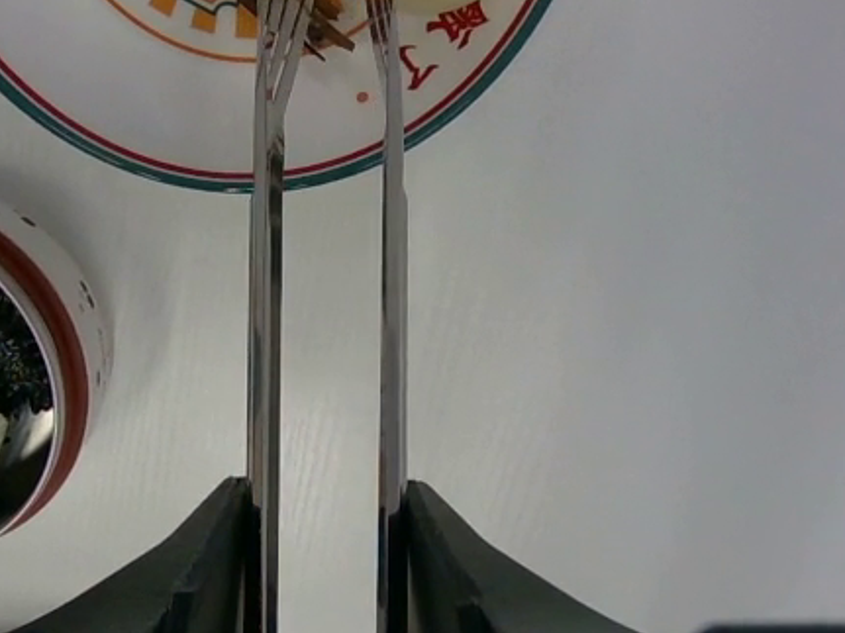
**Question:** Estimate how much forward motion is left before the fingertips draw level with the patterned plate located at x=114, y=42. Give it in cm. Roughly is fine.
**Answer:** 15 cm

**Question:** Does the ray from the fingers go within 4 cm of the patterned plate located at x=114, y=42? Write 1 for yes and 0 for no.
**Answer:** 0

